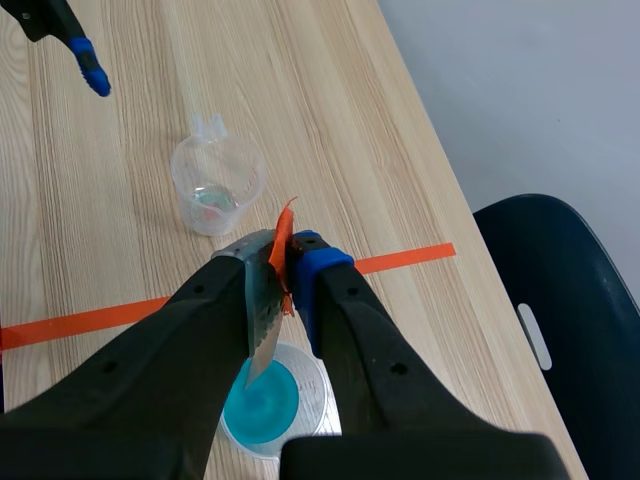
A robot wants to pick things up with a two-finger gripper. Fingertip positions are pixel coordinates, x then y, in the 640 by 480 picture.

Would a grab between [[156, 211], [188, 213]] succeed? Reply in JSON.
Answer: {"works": false, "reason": "finger_hits_object"}

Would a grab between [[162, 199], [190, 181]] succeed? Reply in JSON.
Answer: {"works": true}

